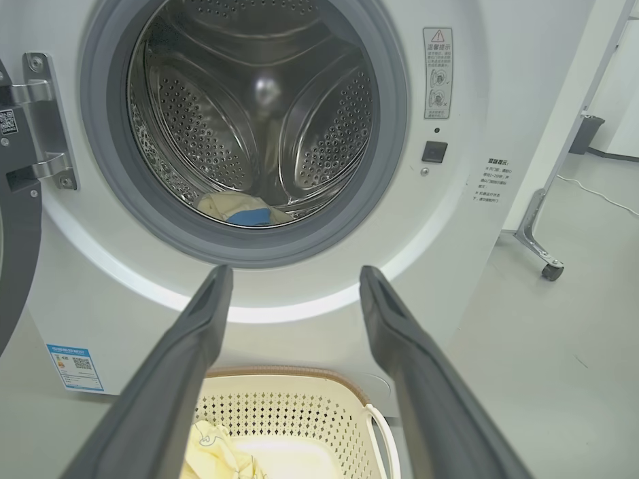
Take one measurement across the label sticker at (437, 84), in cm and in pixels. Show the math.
Real size: about 8.2 cm
Endpoints: (437, 28), (437, 118)
Size in the image = 118 - 28 = 90 px
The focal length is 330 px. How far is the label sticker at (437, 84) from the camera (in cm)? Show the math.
Distance = focal length * real size / size in the image = 330 * 8.2 / 90 = 30.1 cm
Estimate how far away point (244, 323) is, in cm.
45.7
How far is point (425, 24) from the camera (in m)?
0.297
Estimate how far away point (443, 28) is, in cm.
29.7
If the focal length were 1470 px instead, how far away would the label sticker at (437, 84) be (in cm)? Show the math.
Distance = focal length * real size / size in the image = 1470 * 8.2 / 90 = 133.9 cm
